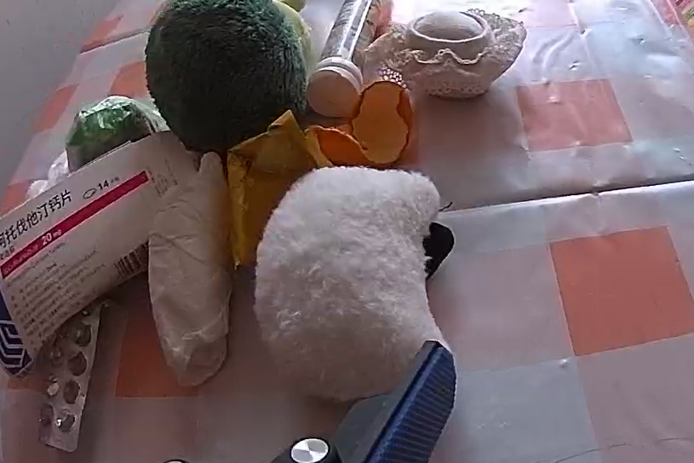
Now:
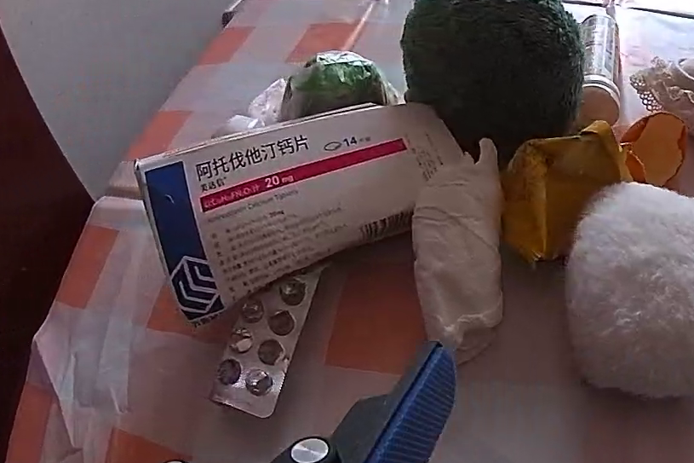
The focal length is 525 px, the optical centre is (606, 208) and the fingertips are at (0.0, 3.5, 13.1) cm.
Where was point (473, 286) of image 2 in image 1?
[190, 304]
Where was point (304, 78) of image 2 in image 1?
[72, 133]
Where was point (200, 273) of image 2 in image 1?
[9, 332]
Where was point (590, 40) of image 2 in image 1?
[337, 22]
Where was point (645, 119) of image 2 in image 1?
[363, 93]
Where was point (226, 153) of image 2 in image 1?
[14, 221]
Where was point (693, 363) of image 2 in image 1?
[366, 360]
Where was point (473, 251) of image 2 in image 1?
[187, 270]
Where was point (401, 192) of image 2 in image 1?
[144, 223]
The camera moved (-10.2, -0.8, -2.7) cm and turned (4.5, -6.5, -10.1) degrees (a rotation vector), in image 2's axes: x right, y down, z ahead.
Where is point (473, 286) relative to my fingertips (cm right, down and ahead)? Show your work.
Same point in image 1: (190, 304)
Lens distortion: too large to triangulate
Estimated depth ≈ 20.4 cm
Right of the camera = (x − centre x) × depth ÷ focal length = (473 − 606) × 20.4 ÷ 525 = -5.2 cm
Down from the camera = (y − centre y) × depth ÷ focal length = (286 − 208) × 20.4 ÷ 525 = 3.0 cm
Offset = (right, down, depth) − fingertips = (-5.2, 3.0, 20.4) − (0.0, 3.5, 13.1) = (-5.2, -0.5, 7.3) cm
Between the fingers? no
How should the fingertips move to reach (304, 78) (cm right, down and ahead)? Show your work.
Same point in image 1: (72, 133)
Lens distortion: too large to triangulate
Estimated depth ≈ 22.7 cm
Right of the camera ≈ -15.2 cm
Down from the camera ≈ -6.6 cm
Offset = (right, down, depth) − fingertips = (-15.2, -6.6, 22.7) − (0.0, 3.5, 13.1) = (-15.2, -10.1, 9.6) cm
Between the fingers? no
